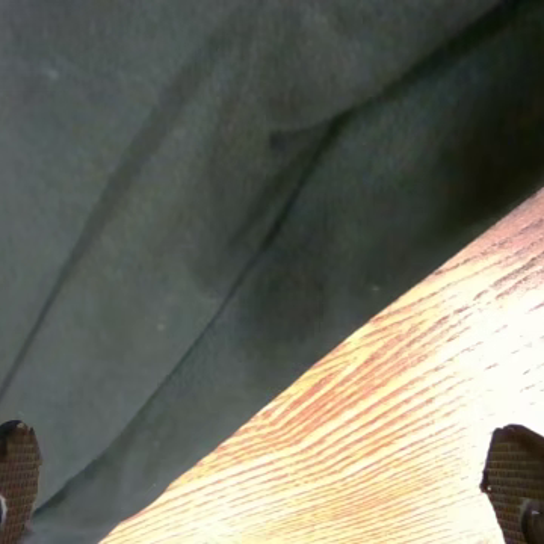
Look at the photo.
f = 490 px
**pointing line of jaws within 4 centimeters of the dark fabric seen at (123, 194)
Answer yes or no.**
no

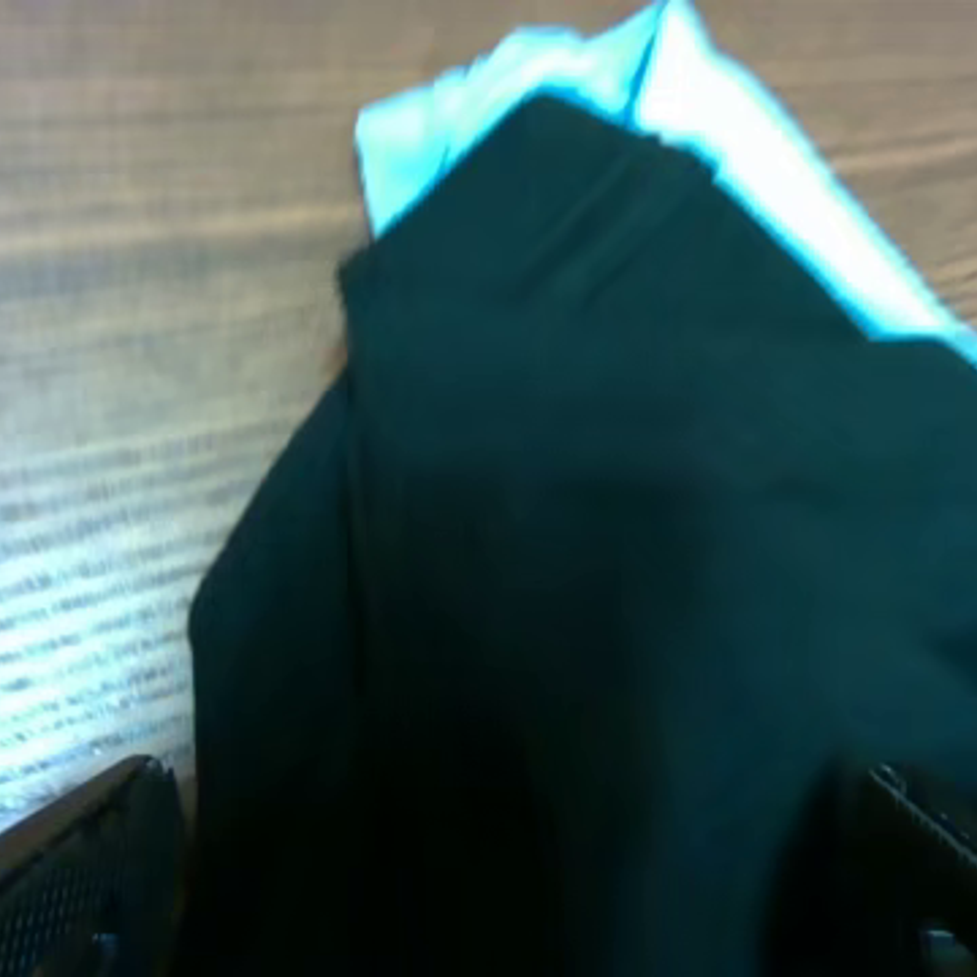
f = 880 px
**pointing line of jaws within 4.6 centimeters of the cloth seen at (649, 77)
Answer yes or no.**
no

